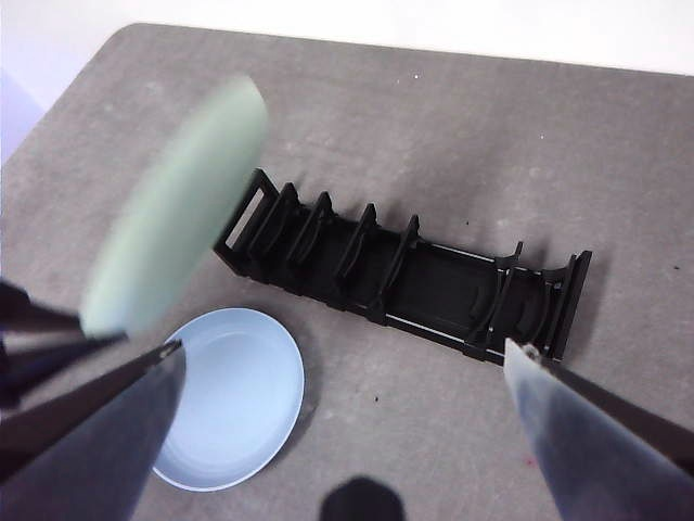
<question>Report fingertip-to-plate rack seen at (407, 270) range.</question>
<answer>44.9 cm</answer>
